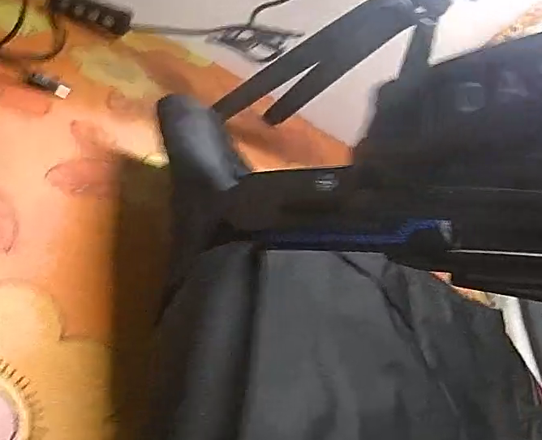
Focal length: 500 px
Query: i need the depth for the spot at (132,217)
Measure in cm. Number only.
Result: 20.6
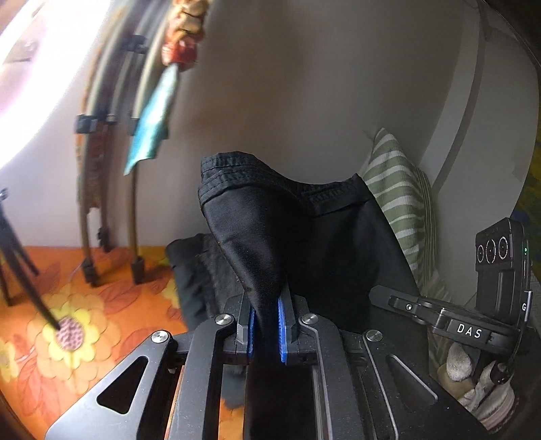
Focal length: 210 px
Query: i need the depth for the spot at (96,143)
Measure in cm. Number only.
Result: 15.5
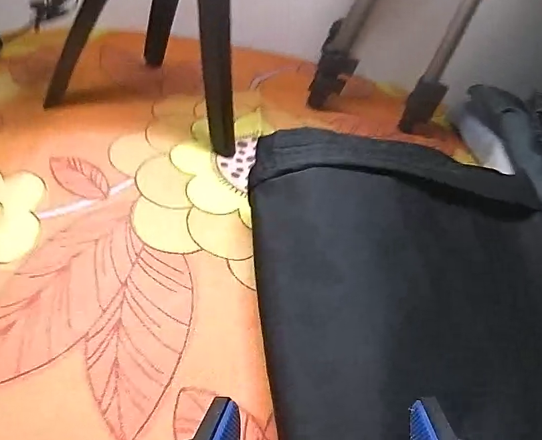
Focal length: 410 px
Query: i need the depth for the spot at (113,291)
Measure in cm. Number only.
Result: 15.1
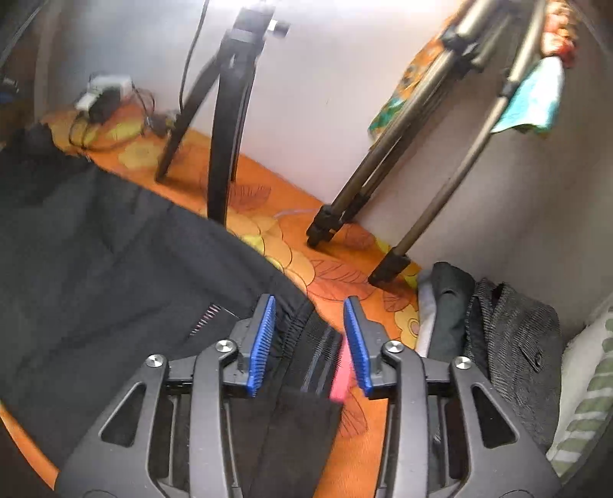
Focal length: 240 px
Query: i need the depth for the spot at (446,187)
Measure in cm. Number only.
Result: 20.0
